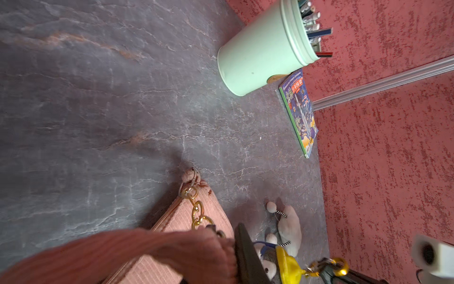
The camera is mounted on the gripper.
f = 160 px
hmm, the white fluffy charm at (289, 228)... left of my hand or right? Answer: right
How far must the end effector move forward until its tips are level with the white fluffy charm at (289, 228) in millimetres? Answer: around 167 millimetres
